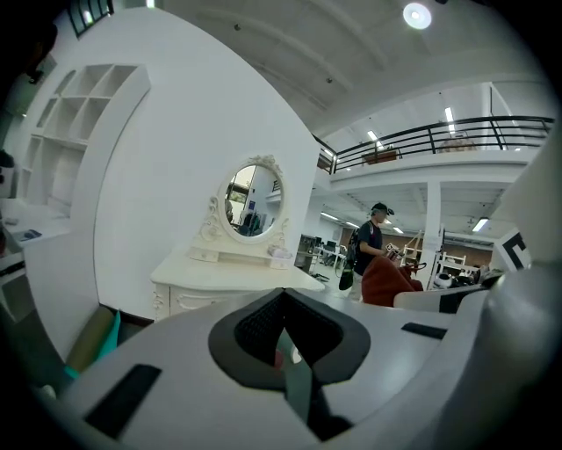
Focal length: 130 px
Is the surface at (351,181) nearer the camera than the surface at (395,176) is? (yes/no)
No
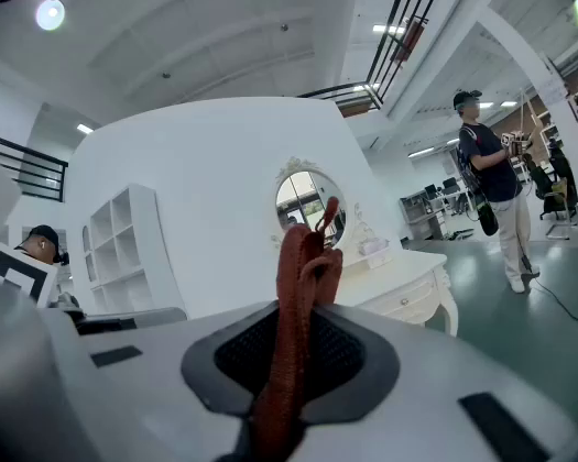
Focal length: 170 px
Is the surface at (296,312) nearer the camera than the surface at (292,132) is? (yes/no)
Yes
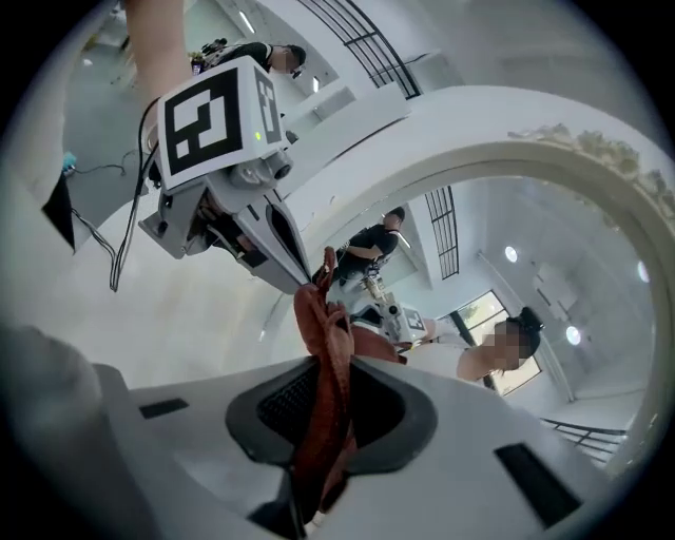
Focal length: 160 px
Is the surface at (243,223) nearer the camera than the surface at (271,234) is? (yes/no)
Yes
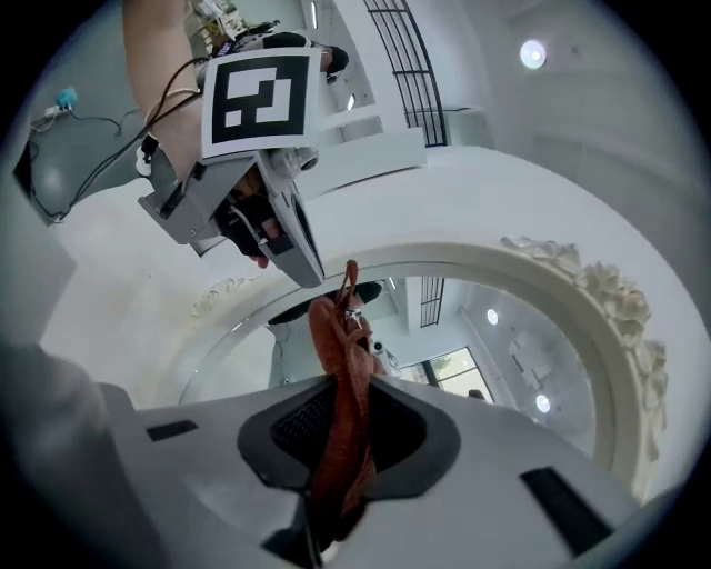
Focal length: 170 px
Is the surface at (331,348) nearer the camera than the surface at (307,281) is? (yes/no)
Yes
